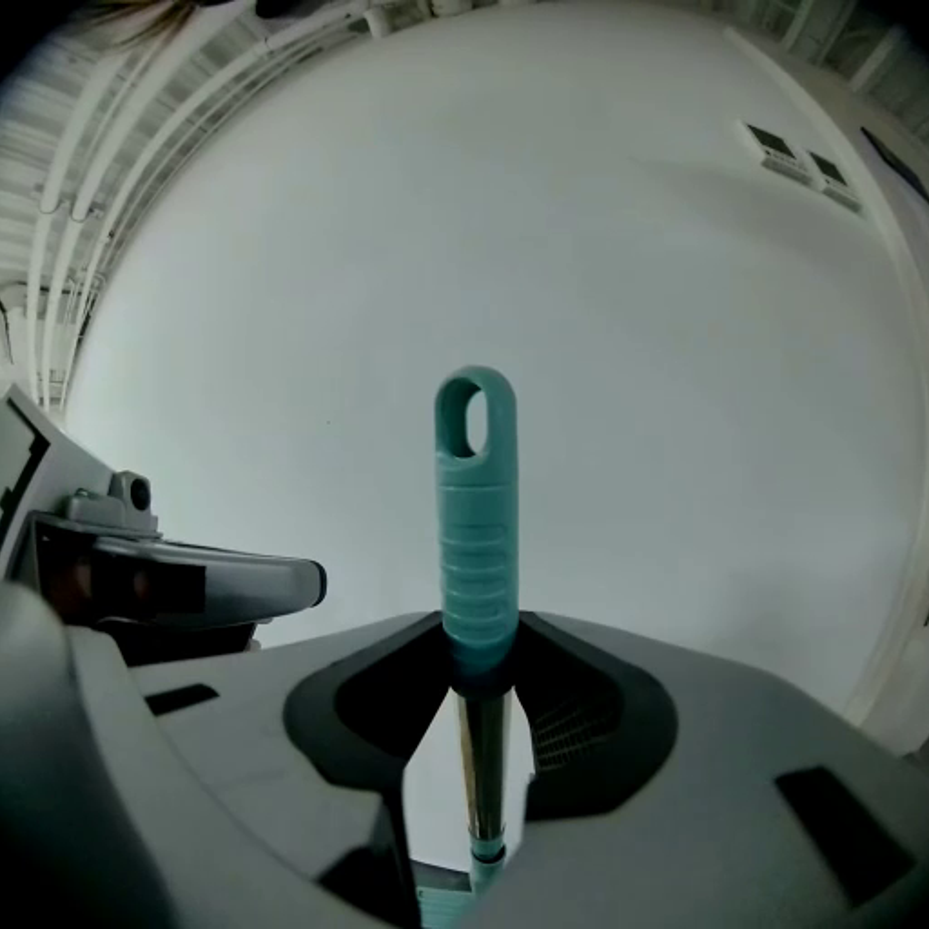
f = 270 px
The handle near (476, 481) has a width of 2.2 centimetres.
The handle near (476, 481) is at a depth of 7.3 centimetres.
